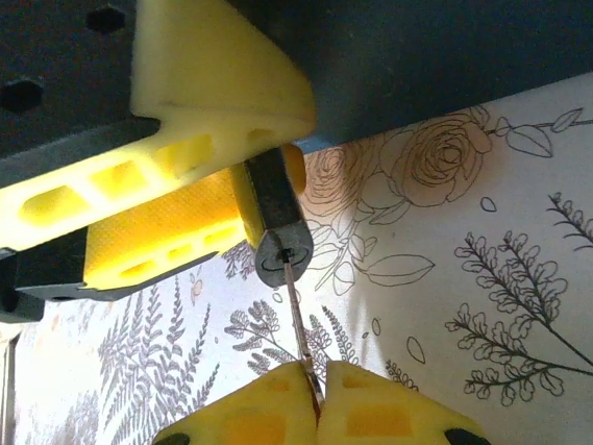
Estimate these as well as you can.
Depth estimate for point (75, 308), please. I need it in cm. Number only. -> 35.6
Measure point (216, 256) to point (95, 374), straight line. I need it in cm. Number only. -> 14.7
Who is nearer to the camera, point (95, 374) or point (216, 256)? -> point (216, 256)
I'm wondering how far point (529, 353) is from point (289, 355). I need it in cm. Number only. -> 7.1
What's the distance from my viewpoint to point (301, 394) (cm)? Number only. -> 7.5
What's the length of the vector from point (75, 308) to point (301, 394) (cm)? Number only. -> 34.4
